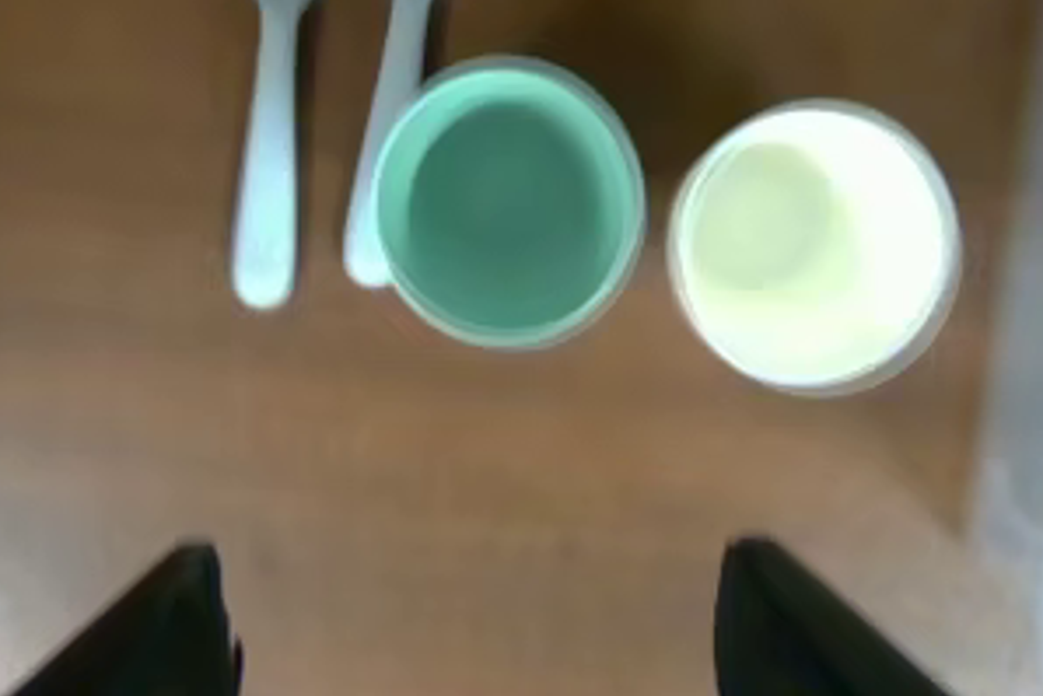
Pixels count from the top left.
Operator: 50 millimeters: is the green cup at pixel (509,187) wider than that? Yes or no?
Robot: Yes
